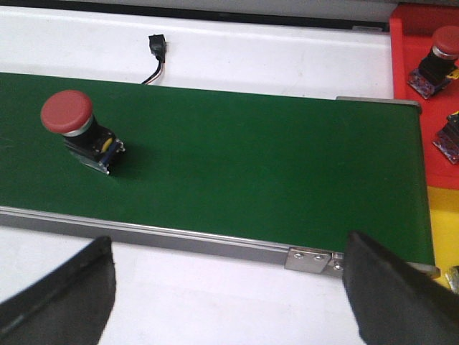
how far do I still have to push forward to be even with the small black connector at [156, 39]
Answer in a sentence. Answer: In the pointing direction, the distance still to close between the jaws and the small black connector at [156, 39] is 0.402 meters.
how far do I still have to push forward to be even with the red tray at [413, 23]
Answer in a sentence. Answer: In the pointing direction, the distance still to close between the jaws and the red tray at [413, 23] is 0.379 meters.
how far do I still have to push forward to be even with the red button at [67, 109]
Answer in a sentence. Answer: In the pointing direction, the distance still to close between the jaws and the red button at [67, 109] is 0.157 meters.
Say whether the arm needs to shift left or right to align with the small black connector at [156, 39]. Answer in a sentence. Answer: Relative to the gripper, the small black connector at [156, 39] is on the left.
In which lateral direction, left or right, does the red tray at [413, 23] sit relative to the gripper? Answer in a sentence. Answer: Measured against the claw, the red tray at [413, 23] lies right.
how do i move the hand so it points straight at the red button at [67, 109], left/right and up/down
Answer in a sentence. Answer: The lateral and vertical move bringing the gripper in line with the red button at [67, 109] is 0.120 meters to the left and 0.017 meters up.
